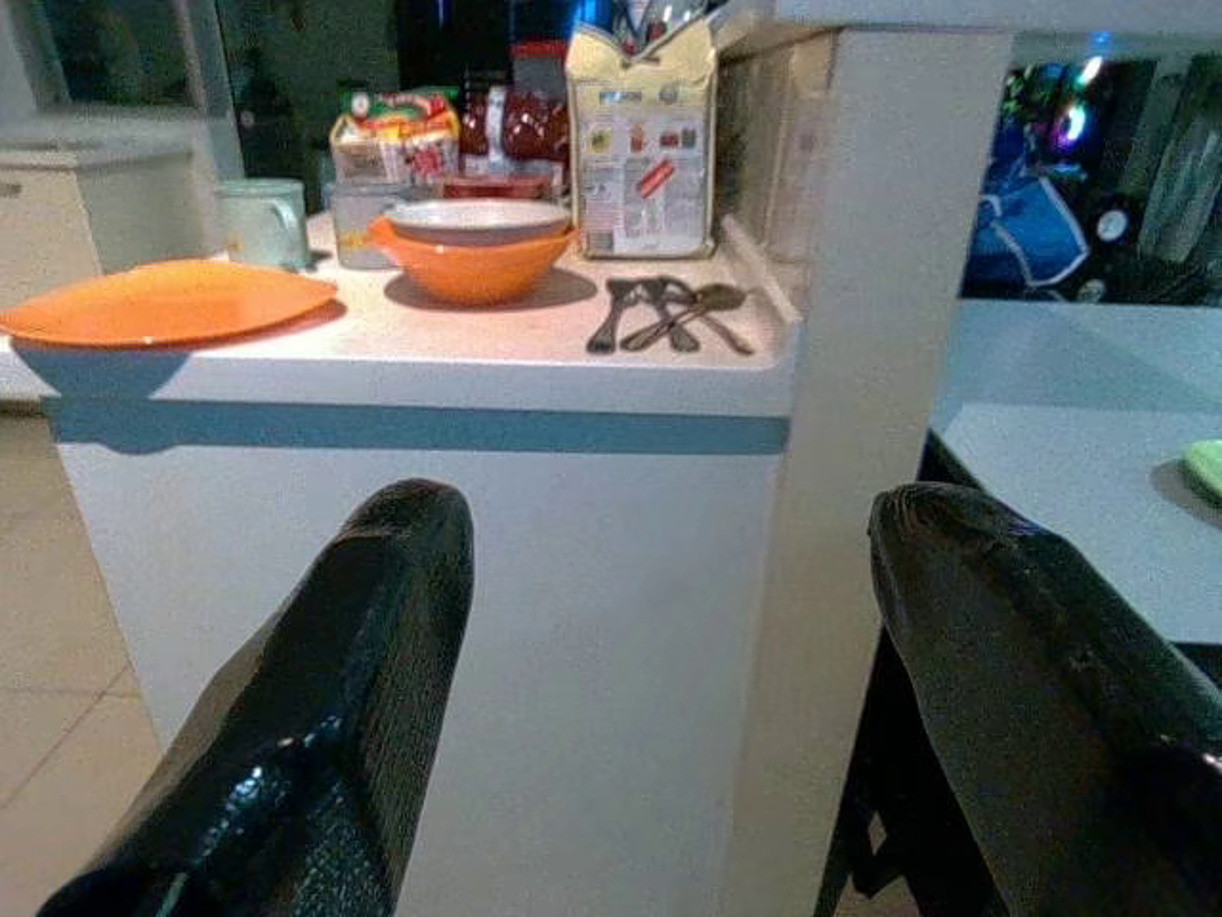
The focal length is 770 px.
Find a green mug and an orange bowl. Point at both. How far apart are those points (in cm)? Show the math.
Green mug: pixel (260, 209), depth ≈ 73.7 cm
Orange bowl: pixel (468, 276), depth ≈ 61.8 cm
Difference across the image ≈ 24.0 cm
Depth difference = 73.7 - 61.8 = 11.9 cm
Distance = √(difference across the image² + depth difference²) = √(24.0² + 11.9²) = 26.8 cm
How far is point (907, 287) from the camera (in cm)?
48.3
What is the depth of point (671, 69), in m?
0.785
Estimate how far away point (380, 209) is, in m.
0.763
